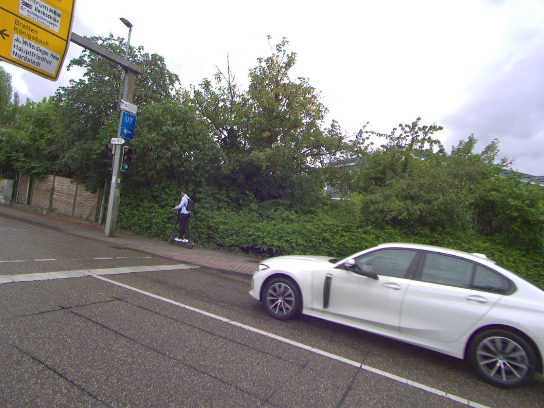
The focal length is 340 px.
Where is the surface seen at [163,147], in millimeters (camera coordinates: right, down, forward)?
(-3821, -1922, 11696)

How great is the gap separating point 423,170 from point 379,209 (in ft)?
11.1

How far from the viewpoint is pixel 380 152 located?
16332mm

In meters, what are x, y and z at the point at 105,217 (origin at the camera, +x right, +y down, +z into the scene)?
(-7.33, 0.59, 14.46)

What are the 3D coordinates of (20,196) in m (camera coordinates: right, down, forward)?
(-14.17, -0.44, 18.30)

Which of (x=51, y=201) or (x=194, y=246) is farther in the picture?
(x=51, y=201)

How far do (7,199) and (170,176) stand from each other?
460 inches

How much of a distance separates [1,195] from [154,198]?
37.0 ft

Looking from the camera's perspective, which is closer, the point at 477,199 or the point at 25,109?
the point at 477,199

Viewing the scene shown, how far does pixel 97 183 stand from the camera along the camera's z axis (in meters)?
14.7

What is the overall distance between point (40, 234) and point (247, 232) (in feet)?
22.7

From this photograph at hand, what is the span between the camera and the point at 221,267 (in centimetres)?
940

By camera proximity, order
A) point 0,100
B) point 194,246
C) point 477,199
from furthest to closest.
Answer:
1. point 0,100
2. point 477,199
3. point 194,246

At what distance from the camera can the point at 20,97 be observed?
20.9 meters

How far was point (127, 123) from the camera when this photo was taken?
12304 mm

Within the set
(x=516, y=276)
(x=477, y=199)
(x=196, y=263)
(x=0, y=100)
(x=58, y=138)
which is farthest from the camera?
(x=0, y=100)

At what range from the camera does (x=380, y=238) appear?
1190cm

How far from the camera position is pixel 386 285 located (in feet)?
15.1

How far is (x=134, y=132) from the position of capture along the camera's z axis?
41.4 ft

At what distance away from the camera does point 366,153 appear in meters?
17.0

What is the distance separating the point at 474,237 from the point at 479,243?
1.57 feet

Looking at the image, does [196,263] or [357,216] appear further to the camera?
[357,216]

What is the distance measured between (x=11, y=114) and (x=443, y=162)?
82.8 ft
